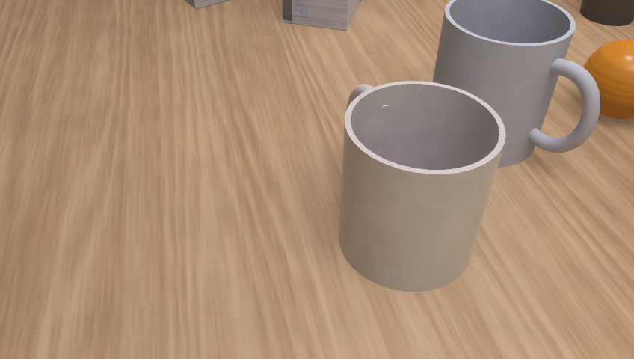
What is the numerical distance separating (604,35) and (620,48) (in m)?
0.155

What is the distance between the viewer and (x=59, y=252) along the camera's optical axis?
1.068 ft

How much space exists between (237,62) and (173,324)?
0.276 metres

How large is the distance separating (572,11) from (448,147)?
0.358 m

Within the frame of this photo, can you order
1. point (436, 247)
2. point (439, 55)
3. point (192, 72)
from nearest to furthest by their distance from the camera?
1. point (436, 247)
2. point (439, 55)
3. point (192, 72)

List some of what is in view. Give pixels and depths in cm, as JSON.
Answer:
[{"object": "mug", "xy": [409, 205], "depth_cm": 26.4}]

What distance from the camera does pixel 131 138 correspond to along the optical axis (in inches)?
16.13

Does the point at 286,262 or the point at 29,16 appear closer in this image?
the point at 286,262

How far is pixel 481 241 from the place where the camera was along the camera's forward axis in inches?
13.17

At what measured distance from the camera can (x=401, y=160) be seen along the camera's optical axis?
34.4 cm

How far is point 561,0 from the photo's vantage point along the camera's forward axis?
1.984 feet

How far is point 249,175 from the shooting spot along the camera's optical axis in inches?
14.94

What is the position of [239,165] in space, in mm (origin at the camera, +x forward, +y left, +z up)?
(387, 54, 10)

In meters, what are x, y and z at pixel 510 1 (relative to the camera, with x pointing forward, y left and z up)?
(0.387, -0.136, 0.126)

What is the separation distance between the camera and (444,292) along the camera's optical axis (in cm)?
30.6

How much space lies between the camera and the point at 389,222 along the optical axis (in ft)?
0.904

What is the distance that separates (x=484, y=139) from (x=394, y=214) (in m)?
0.070

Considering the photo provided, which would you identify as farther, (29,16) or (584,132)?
(29,16)
